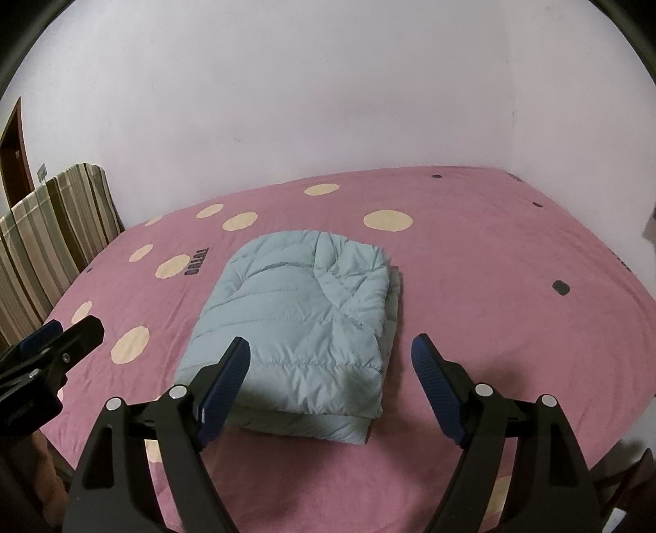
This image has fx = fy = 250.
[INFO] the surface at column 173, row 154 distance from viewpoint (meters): 0.834
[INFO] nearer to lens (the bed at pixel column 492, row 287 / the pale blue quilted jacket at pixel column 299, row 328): pale blue quilted jacket
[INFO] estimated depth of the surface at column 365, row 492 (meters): 0.165
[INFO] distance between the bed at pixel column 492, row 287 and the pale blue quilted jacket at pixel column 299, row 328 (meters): 0.291
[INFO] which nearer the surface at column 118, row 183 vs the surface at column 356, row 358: surface at column 356, row 358
